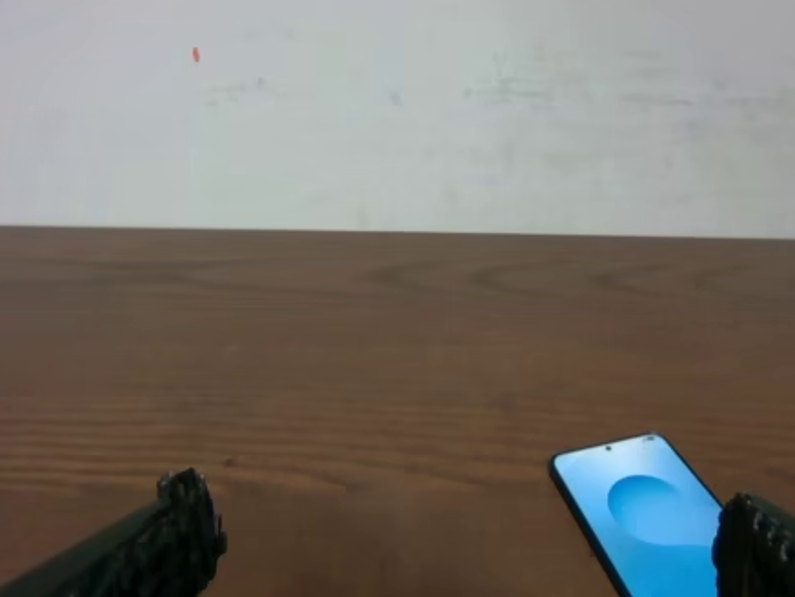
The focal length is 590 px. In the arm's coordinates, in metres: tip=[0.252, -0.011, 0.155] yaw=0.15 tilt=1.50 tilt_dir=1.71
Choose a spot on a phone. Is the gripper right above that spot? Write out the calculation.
Phone: pixel (654, 534)
Going straight down, the gripper lands: below the picture
Offset right in the picture ≈ 0.102 m
Offset up in the picture ≈ 0.132 m
Picture right, in the arm's axes = (cos(yaw), sin(yaw)) = (cos(0.15), sin(0.15)) = (0.989, 0.149)
Picture up, in the arm's axes = (-sin(yaw), cos(yaw)) = (-0.149, 0.989)
Move = offset right × picture right + offset up × picture up = 0.102 × (0.989, 0.149) + 0.132 × (-0.149, 0.989) = (0.081, 0.146) m
New position = tip + move = (0.252, -0.011) + (0.081, 0.146) = (0.333, 0.135) m
Distance to move = √(0.081² + 0.146²) = 0.167 m
Lined up (within 0.02 m)? 0.167 ≥ 0.02, so no
